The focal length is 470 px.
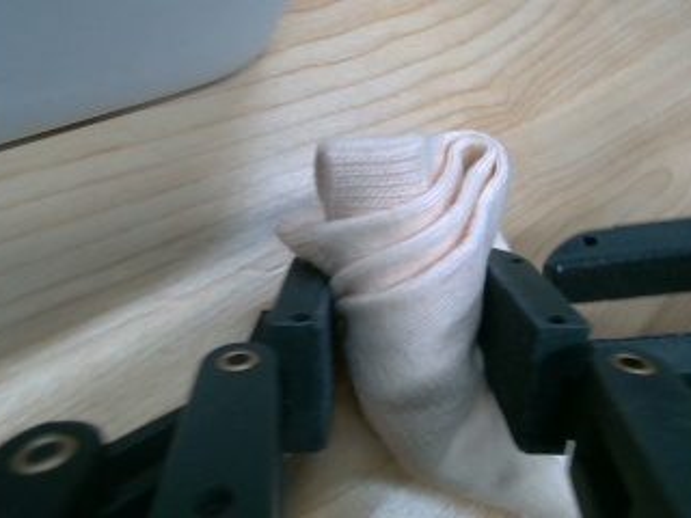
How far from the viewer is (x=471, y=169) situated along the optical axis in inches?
3.53

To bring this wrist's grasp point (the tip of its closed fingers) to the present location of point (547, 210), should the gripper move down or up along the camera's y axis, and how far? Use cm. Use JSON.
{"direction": "up", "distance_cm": 2.4}

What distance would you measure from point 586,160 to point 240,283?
0.137 meters

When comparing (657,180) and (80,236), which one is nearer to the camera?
(80,236)

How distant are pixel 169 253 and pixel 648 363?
93 millimetres

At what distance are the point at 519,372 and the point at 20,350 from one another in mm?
89

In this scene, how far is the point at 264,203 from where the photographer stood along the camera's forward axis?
0.118 m

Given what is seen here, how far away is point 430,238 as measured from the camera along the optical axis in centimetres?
8.2

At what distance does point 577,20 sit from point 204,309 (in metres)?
0.212

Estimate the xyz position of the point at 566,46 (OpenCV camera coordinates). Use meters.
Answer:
(0.096, -0.092, 0.198)

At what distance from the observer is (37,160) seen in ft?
0.337

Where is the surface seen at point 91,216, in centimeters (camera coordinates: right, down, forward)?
(-5.5, -0.9, 10.2)

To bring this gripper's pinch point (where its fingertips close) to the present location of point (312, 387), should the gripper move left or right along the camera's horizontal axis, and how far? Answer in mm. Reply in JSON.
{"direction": "left", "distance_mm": 19}

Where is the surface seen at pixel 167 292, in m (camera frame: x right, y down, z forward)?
(-0.038, 0.007, 0.101)

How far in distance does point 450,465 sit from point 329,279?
1.62 inches

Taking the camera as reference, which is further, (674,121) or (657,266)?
(674,121)

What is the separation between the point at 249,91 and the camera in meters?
0.129

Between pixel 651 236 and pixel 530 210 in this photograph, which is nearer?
pixel 651 236

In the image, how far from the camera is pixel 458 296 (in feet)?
0.272

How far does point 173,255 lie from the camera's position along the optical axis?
0.105m

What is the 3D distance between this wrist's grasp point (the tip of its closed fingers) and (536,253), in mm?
56

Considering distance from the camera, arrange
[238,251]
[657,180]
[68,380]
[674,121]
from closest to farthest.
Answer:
[68,380], [238,251], [657,180], [674,121]

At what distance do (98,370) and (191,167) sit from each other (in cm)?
5.1

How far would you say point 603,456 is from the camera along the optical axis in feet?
0.200

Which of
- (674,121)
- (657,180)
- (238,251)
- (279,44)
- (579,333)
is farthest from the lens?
(674,121)

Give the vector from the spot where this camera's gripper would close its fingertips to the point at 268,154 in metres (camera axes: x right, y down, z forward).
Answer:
(-0.033, -0.035, 0.011)

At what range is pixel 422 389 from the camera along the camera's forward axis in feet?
0.268
